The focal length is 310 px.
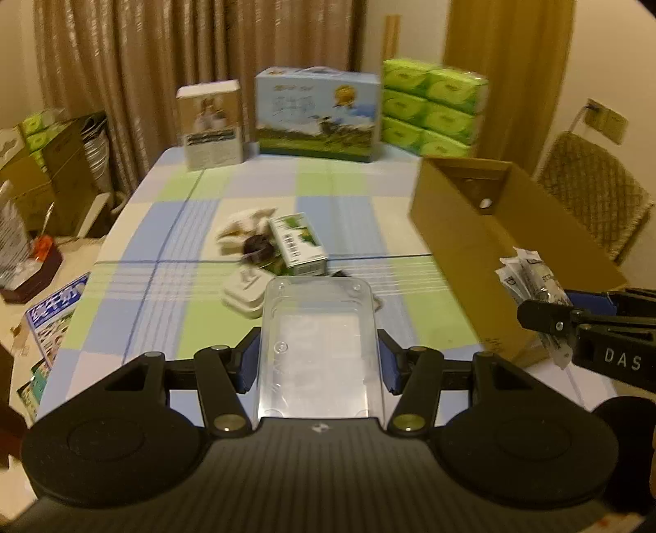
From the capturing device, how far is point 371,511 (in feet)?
0.122

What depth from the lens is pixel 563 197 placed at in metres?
0.734

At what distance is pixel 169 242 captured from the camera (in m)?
0.467

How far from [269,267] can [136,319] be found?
199mm

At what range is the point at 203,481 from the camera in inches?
1.63

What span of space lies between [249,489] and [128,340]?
1.221 ft

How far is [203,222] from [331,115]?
14.25 inches

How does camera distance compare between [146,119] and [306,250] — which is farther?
[146,119]

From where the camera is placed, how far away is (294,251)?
0.421 m

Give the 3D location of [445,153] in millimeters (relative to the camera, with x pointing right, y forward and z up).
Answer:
(316, 698, 272)

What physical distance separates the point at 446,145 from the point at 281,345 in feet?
2.370

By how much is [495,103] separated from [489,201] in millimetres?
439

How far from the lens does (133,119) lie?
1258 mm

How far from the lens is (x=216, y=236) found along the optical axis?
429mm

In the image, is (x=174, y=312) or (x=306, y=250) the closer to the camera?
(x=174, y=312)

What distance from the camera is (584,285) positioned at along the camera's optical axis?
1.140 ft

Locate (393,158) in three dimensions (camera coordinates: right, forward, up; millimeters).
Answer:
(185, 737, 262)

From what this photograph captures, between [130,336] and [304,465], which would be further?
[130,336]

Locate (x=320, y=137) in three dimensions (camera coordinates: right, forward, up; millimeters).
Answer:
(0, 665, 284)

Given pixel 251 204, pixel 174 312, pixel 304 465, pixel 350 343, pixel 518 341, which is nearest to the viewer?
pixel 304 465

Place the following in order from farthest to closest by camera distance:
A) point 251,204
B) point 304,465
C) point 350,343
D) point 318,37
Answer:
point 318,37, point 251,204, point 350,343, point 304,465

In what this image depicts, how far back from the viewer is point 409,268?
0.453 meters

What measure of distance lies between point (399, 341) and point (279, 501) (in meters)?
0.338
